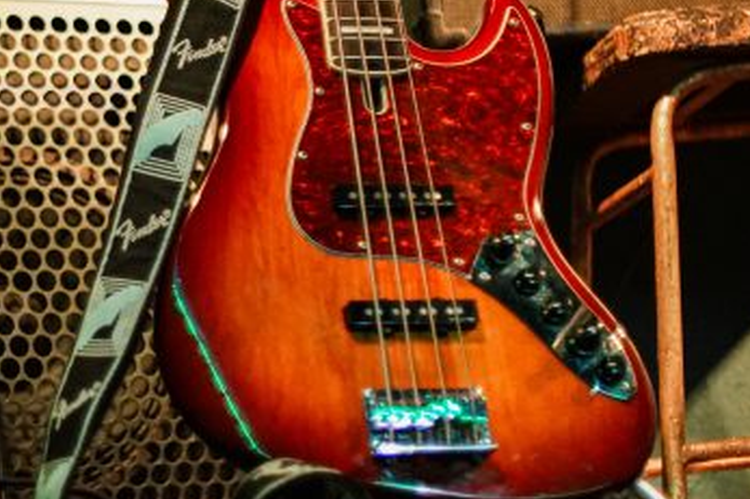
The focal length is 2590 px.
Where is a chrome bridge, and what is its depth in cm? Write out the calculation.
Pixel: (429, 424)
Edges: (368, 422), (487, 426)
Apparent size = √((487 − 368)² + (426 − 422)²) = 119 px
Real size ≈ 8.1 cm
Distance from the camera = focal length × real size ÷ apparent size = 2590 × 8.1 ÷ 119 = 176.3 cm
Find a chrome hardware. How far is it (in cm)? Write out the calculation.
Pixel: (554, 312)
Edges: (487, 240), (632, 394)
Apparent size = √((632 − 487)² + (394 − 240)²) = 212 px
Real size ≈ 14.8 cm
Distance from the camera = focal length × real size ÷ apparent size = 2590 × 14.8 ÷ 212 = 180.8 cm
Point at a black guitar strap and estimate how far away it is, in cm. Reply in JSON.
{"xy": [156, 225], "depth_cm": 180.9}
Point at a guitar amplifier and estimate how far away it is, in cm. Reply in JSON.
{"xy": [11, 154], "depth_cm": 200.2}
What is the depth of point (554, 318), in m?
1.811
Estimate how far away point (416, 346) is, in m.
1.789
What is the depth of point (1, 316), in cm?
197.7
